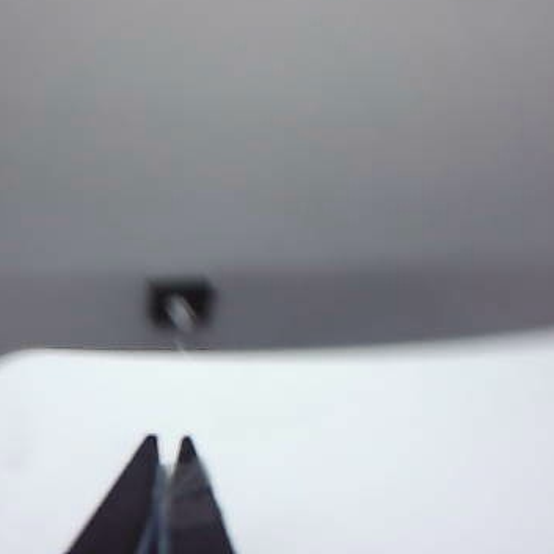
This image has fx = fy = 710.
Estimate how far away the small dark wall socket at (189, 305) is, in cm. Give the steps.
Actual size: about 9.3 cm
Opposite edges: (148, 305), (212, 305)
Size in the image = 212 - 148 = 64 px
Distance from the camera = focal length * actual size / size in the image = 710 * 9.3 / 64 = 103.2 cm
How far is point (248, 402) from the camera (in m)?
0.523
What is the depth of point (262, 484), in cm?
47.3
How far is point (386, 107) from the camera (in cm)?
85.5
